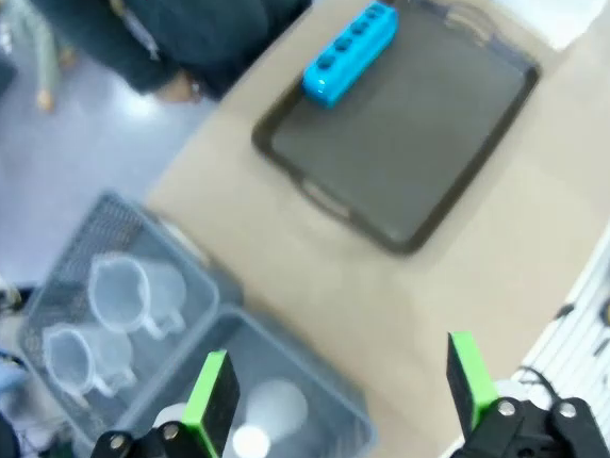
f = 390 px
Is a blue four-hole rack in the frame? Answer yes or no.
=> yes
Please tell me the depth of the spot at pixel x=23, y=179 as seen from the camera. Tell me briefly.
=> 176.3 centimeters from the camera.
